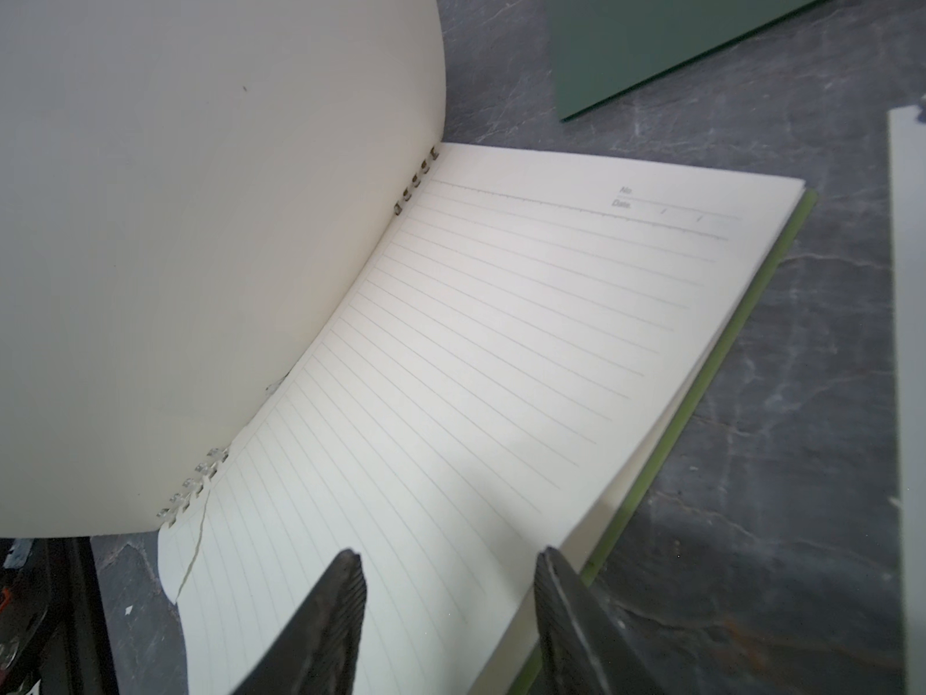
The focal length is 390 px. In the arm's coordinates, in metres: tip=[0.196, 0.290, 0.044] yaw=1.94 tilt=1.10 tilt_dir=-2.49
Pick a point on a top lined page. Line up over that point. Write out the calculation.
Top lined page: pixel (546, 292)
Spot straight below the gripper: (506, 578)
Gap right in the picture ≈ 0.027 m
Gap up in the picture ≈ 0.090 m
Picture right, in the arm's axes = (cos(yaw), sin(yaw)) = (cos(1.94), sin(1.94)) = (-0.361, 0.933)
Picture up, in the arm's axes = (-sin(yaw), cos(yaw)) = (-0.933, -0.361)
Move = gap right × picture right + gap up × picture up = 0.027 × (-0.361, 0.933) + 0.090 × (-0.933, -0.361) = (-0.094, -0.007) m
New position = tip + move = (0.196, 0.290) + (-0.094, -0.007) = (0.102, 0.283) m
Distance to move = √((-0.094)² + (-0.007)²) = 0.094 m
Lined up to begin with (within 0.02 m)? 0.094 ≥ 0.02, so no
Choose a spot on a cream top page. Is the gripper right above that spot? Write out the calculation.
Cream top page: pixel (163, 159)
Spot straight below the gripper: (506, 578)
Gap right in the picture ≈ -0.073 m
Gap up in the picture ≈ 0.112 m
Picture right, in the arm's axes = (cos(yaw), sin(yaw)) = (cos(1.94), sin(1.94)) = (-0.361, 0.933)
Picture up, in the arm's axes = (-sin(yaw), cos(yaw)) = (-0.933, -0.361)
Move = gap right × picture right + gap up × picture up = -0.073 × (-0.361, 0.933) + 0.112 × (-0.933, -0.361) = (-0.078, -0.109) m
New position = tip + move = (0.196, 0.290) + (-0.078, -0.109) = (0.118, 0.181) m
Distance to move = √((-0.078)² + (-0.109)²) = 0.134 m
Lined up (within 0.02 m)? 0.134 ≥ 0.02, so no
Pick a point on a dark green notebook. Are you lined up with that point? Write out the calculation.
Dark green notebook: pixel (619, 40)
Spot straight below the gripper: (506, 578)
Gap right in the picture ≈ 0.082 m
Gap up in the picture ≈ 0.215 m
Picture right, in the arm's axes = (cos(yaw), sin(yaw)) = (cos(1.94), sin(1.94)) = (-0.361, 0.933)
Picture up, in the arm's axes = (-sin(yaw), cos(yaw)) = (-0.933, -0.361)
Move = gap right × picture right + gap up × picture up = 0.082 × (-0.361, 0.933) + 0.215 × (-0.933, -0.361) = (-0.230, -0.001) m
New position = tip + move = (0.196, 0.290) + (-0.230, -0.001) = (-0.034, 0.289) m
Distance to move = √((-0.230)² + (-0.001)²) = 0.230 m
Lined up (within 0.02 m)? 0.230 ≥ 0.02, so no
